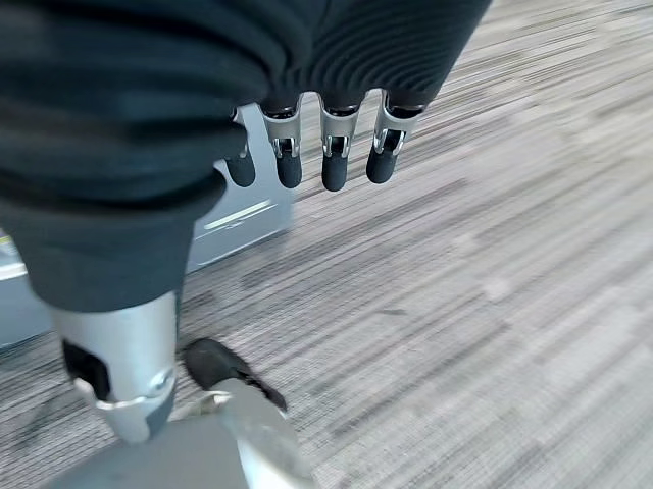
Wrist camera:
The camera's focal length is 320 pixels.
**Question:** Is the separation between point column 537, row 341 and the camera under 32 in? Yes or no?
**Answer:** Yes

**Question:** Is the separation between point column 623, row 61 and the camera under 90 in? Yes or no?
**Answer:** Yes

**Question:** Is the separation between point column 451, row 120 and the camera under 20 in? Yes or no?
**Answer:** No

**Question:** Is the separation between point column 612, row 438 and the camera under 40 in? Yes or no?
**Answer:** Yes

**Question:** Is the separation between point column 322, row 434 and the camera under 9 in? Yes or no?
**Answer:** No

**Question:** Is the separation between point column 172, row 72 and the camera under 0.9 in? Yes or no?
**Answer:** No

